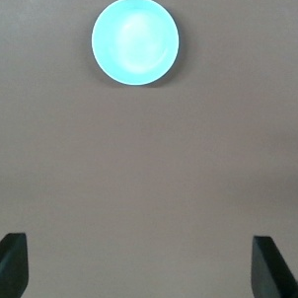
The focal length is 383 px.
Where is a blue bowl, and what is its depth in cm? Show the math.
Pixel: (135, 41)
Endpoints: (91, 41), (179, 41)
Size in the image = 179 − 91 = 88 px
Actual size ≈ 12.4 cm
Depth = focal length × actual size ÷ size in the image = 383 × 12.4 ÷ 88 = 54.0 cm
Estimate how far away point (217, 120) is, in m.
0.581
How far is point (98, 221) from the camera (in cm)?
61.4
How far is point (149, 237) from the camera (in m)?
0.616
